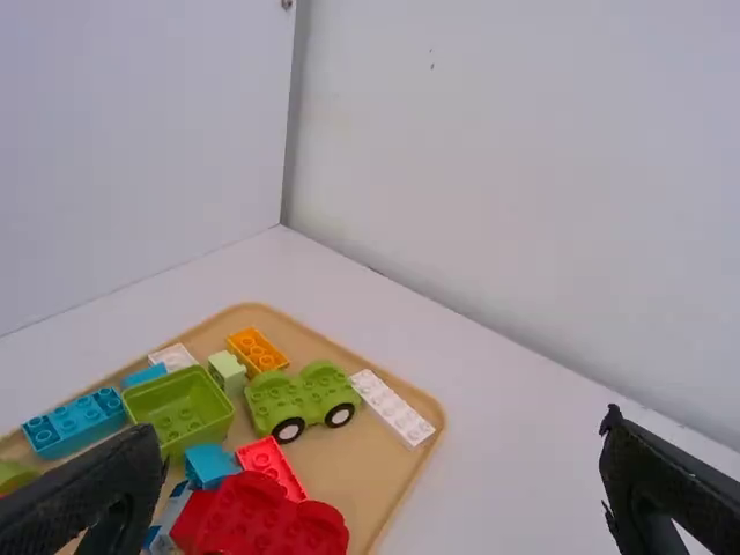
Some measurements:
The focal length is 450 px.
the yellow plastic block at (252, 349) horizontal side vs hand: left
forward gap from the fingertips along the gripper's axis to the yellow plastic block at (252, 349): 0.294 m
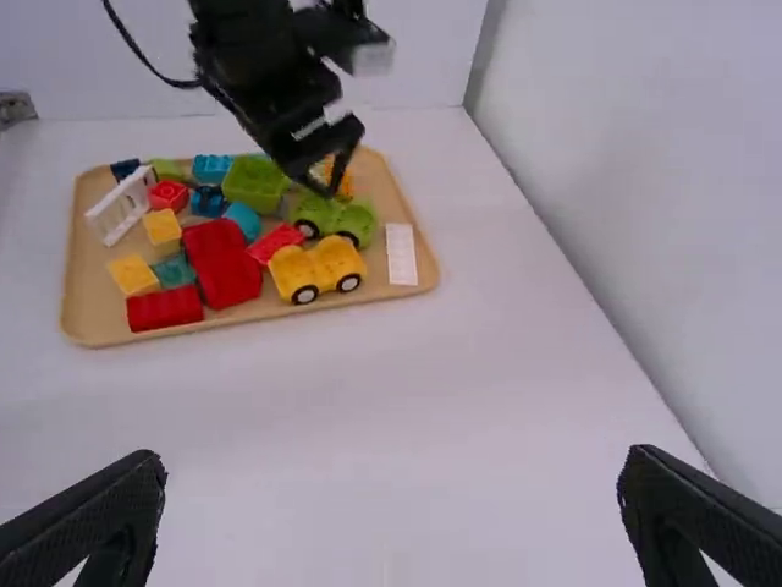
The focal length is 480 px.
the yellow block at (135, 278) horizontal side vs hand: left
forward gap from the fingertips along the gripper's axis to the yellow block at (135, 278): 0.353 m
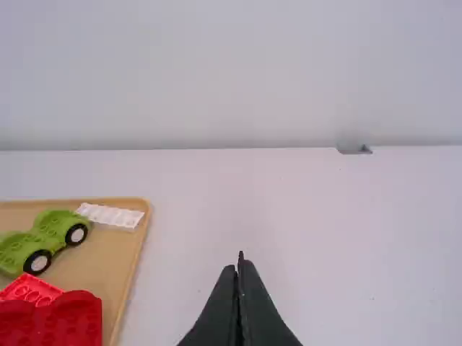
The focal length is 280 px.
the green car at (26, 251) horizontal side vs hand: left
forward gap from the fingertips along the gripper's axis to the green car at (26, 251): 0.164 m
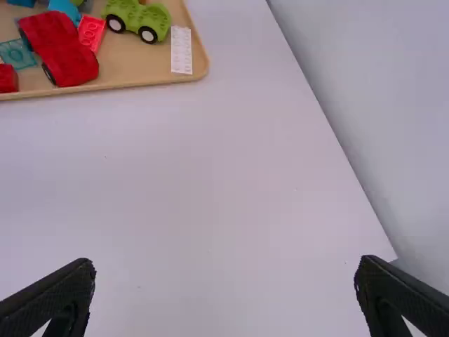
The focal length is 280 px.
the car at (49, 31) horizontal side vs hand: left
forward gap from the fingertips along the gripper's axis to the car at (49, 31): 0.312 m
